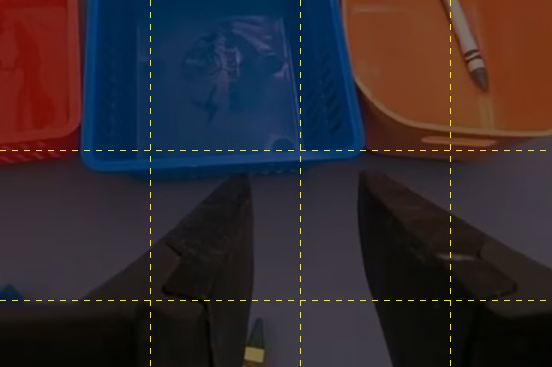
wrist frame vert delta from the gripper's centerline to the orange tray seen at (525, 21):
Up 0.7 cm
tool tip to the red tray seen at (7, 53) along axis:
17.4 cm
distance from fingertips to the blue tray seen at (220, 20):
20.4 cm
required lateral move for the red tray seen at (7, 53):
Left
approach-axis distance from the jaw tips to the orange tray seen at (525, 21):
17.5 cm
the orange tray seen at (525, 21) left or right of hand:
Right
